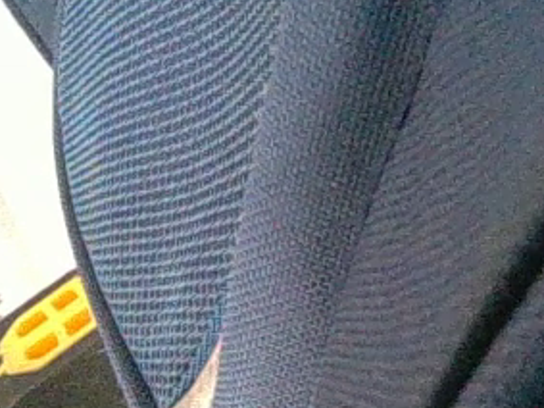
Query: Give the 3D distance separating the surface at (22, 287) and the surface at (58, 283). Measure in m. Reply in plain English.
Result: The surface at (58, 283) lies at a distance from the surface at (22, 287) of about 0.618 m.
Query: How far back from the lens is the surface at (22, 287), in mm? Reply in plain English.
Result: The estimated depth of the surface at (22, 287) from the camera is 827 mm.
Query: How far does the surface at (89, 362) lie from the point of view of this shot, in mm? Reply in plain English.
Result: The camera sees the surface at (89, 362) at a depth of 204 mm.
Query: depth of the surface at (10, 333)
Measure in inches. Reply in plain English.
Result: The surface at (10, 333) appears at a camera distance of 9.0 in.
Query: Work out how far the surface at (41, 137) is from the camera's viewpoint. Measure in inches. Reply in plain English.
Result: Looking through the camera, the surface at (41, 137) is about 24.5 in away.
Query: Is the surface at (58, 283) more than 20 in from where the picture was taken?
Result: No.
